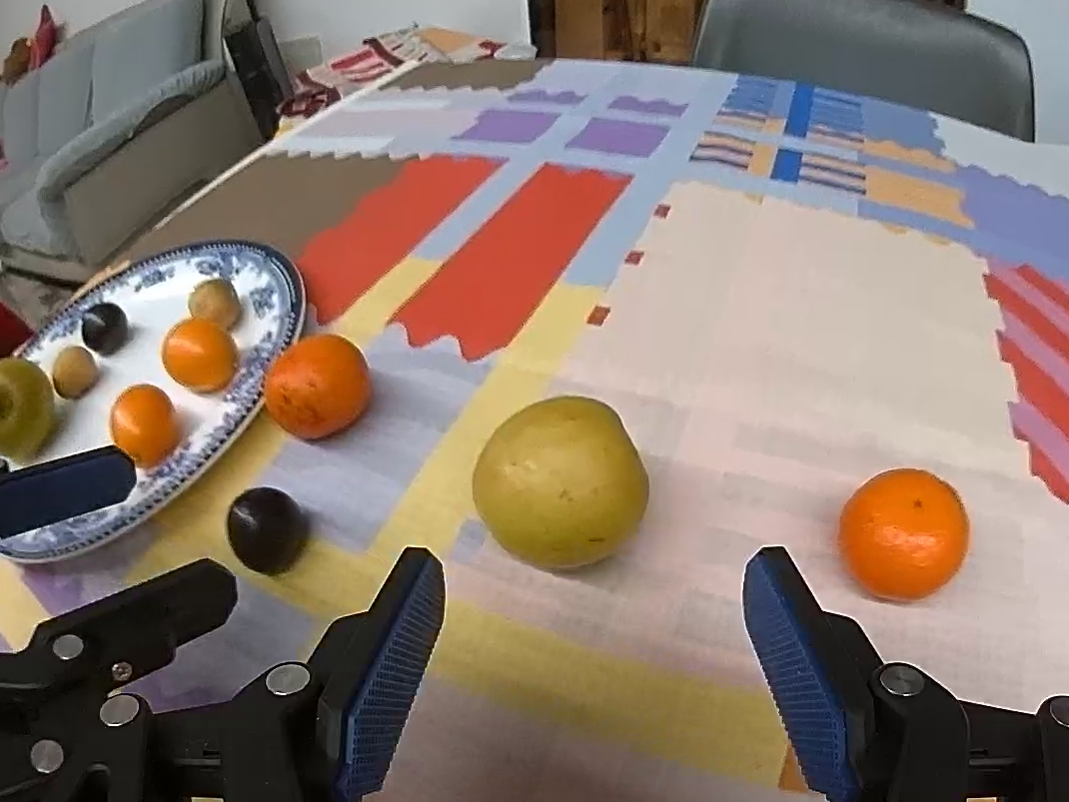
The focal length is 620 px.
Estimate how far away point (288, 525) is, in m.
0.17
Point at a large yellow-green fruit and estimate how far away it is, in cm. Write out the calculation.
Pixel: (559, 478)
Edges: (520, 410), (599, 559)
Size in pixels = sqrt((599 - 520)**2 + (559 - 410)**2) = 169 px
True size ~ 4.5 cm
Depth = focal length * true size / size in pixels = 620 * 4.5 / 169 = 16.5 cm
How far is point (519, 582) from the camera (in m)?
0.18
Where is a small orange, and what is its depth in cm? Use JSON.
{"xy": [143, 428], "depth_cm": 19.0}
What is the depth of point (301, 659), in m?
0.16
